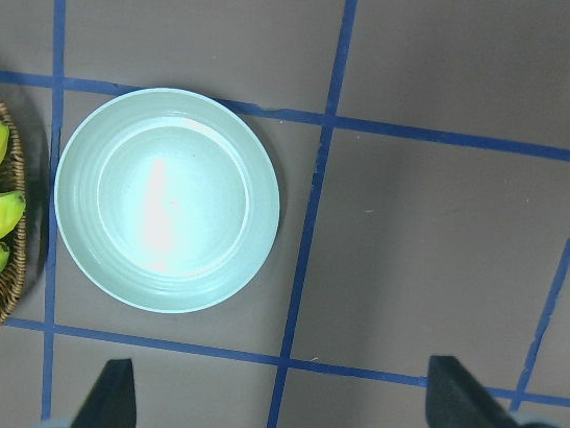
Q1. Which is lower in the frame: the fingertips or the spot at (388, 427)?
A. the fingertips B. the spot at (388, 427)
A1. B

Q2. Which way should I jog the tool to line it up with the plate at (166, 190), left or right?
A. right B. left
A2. B

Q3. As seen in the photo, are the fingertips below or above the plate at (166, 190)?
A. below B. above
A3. A

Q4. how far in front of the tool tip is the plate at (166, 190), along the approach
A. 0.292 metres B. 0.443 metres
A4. A

